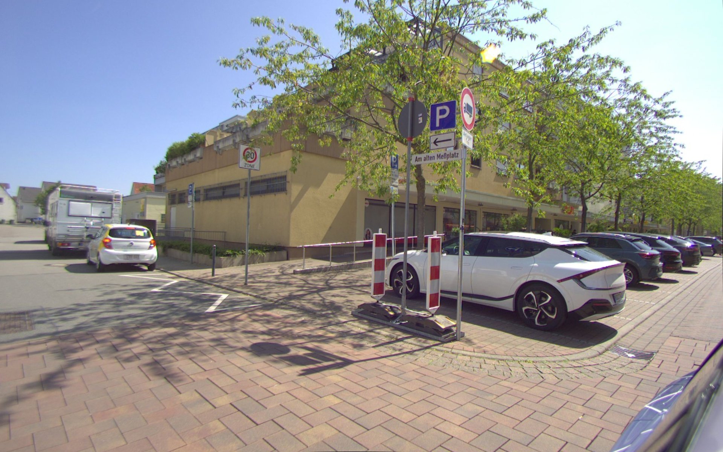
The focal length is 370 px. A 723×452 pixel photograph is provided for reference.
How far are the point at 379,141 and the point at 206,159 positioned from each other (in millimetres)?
15699

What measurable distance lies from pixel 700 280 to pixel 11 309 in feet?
65.7

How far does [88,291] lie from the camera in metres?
8.33

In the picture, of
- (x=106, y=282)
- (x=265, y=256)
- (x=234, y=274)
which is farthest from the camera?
(x=265, y=256)

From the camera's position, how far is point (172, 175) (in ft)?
85.1

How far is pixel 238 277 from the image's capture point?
1075 centimetres

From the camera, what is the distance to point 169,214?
26632 millimetres

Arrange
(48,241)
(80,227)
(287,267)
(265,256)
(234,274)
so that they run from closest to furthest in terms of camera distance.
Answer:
(234,274)
(287,267)
(265,256)
(80,227)
(48,241)

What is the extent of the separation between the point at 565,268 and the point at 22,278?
42.0ft

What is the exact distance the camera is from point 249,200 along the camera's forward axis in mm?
17371

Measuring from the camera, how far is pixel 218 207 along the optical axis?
2009 cm

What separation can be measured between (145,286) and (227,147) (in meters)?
11.5

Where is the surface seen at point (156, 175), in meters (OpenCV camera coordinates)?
(-28.82, -6.39, 53.84)

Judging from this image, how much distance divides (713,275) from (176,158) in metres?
29.2

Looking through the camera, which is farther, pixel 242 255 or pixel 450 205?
pixel 450 205

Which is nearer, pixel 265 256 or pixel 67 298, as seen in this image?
pixel 67 298

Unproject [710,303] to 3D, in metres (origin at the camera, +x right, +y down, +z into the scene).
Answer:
(8.48, 1.88, 8.96)

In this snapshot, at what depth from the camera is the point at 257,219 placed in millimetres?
16759

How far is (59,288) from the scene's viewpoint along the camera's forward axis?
28.2 ft

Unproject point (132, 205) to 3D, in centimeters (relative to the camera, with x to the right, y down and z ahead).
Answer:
(-2809, -194, 4687)

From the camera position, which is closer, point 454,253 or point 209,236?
point 454,253

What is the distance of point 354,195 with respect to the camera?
55.8 feet

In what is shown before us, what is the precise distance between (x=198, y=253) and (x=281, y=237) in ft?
10.5
